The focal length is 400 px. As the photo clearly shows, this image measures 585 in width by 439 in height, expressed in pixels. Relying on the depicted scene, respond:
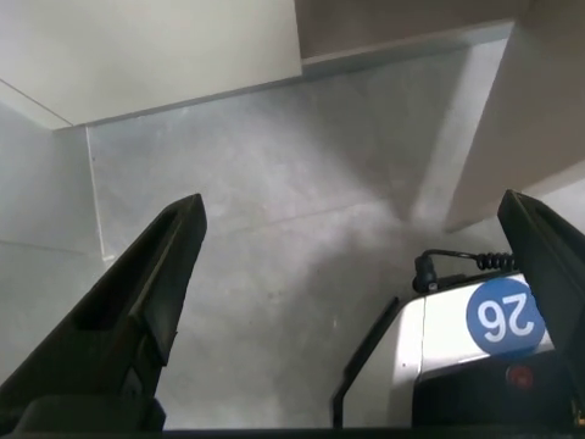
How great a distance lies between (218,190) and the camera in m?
0.789

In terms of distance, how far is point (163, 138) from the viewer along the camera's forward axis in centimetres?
81.4

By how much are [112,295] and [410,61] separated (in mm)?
829

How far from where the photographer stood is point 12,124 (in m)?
0.622

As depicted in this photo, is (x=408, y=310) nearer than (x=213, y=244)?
Yes

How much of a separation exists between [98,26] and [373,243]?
1.765 feet

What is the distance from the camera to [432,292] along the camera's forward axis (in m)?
0.489

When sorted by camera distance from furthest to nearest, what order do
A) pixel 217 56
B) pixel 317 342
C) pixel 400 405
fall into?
pixel 317 342 → pixel 217 56 → pixel 400 405

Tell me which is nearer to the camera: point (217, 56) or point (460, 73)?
point (217, 56)

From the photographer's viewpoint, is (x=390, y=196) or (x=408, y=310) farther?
(x=390, y=196)

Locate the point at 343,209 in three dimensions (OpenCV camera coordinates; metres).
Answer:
(0.099, -0.020, 0.767)

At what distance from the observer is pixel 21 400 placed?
0.089 m

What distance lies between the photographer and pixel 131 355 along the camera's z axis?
0.108 m

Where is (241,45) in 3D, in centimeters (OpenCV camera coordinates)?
(-6.9, -24.0, 56.1)

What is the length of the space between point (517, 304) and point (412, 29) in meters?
0.510

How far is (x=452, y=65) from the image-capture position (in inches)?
31.56

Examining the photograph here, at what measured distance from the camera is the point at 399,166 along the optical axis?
0.777 meters

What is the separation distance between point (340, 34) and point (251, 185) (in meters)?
0.323

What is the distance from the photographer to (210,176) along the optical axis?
795 millimetres

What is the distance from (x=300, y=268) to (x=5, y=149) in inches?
19.25

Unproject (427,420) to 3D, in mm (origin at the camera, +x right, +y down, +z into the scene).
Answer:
(162, 242, 465)

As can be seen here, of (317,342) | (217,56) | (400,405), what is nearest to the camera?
(400,405)

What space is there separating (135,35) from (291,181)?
0.366 meters
